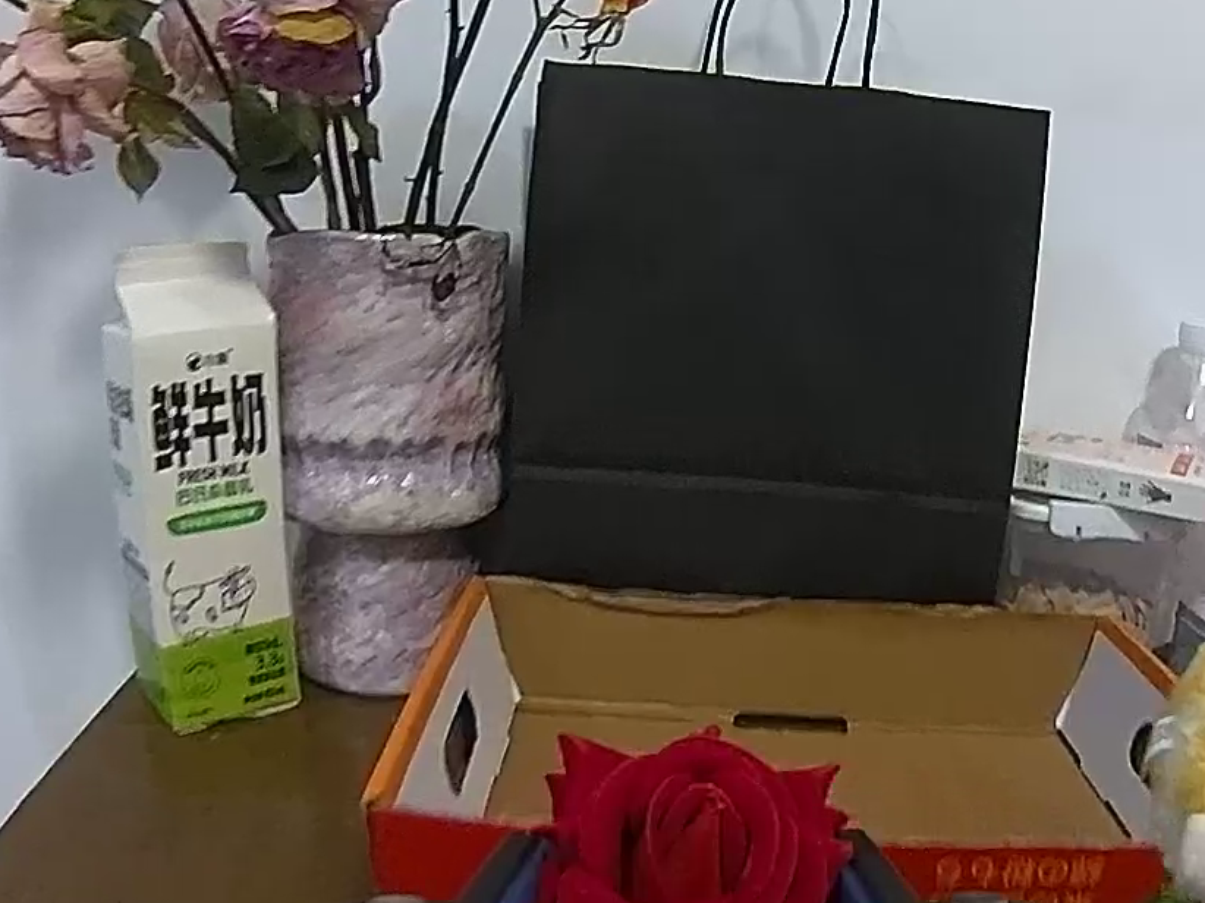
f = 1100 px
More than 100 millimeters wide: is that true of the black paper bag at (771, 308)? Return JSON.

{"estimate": true}

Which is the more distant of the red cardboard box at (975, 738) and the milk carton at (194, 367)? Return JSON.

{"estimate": "red cardboard box"}

